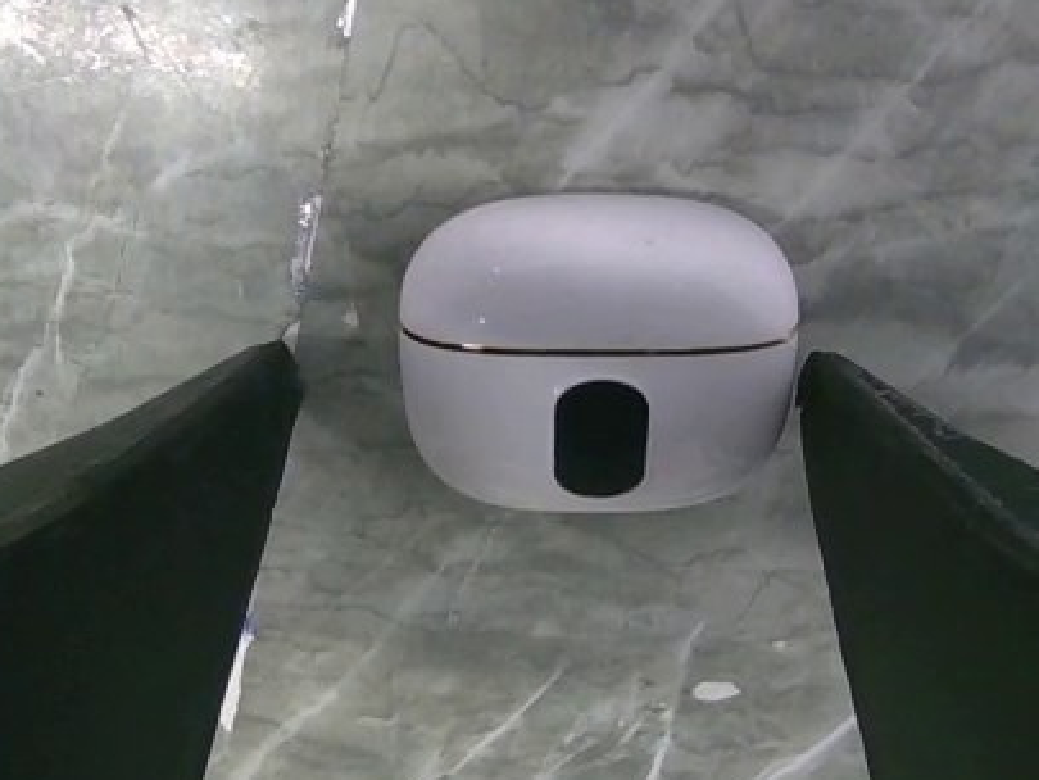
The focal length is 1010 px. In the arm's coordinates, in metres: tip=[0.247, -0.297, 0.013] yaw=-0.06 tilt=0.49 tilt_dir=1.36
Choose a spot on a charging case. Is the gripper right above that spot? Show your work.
Charging case: at (601, 342)
Spot straight below the gripper: (544, 366)
Gap right in the image ≈ 0.007 m
Gap up in the image ≈ 0.015 m
Image right, in the arm's axes = (cos(yaw), sin(yaw)) = (cos(-0.06), sin(-0.06)) = (0.998, -0.060)
Image up, in the arm's axes = (-sin(yaw), cos(yaw)) = (0.060, 0.998)
Move = gap right × image right + gap up × image up = 0.007 × (0.998, -0.060) + 0.015 × (0.060, 0.998) = (0.008, 0.015) m
Goal = tip + move = (0.247, -0.297) + (0.008, 0.015) = (0.255, -0.282) m
Distance to move = √(0.008² + 0.015²) = 0.017 m
Lined up (within 0.02 m)? 0.017 < 0.02, so yes
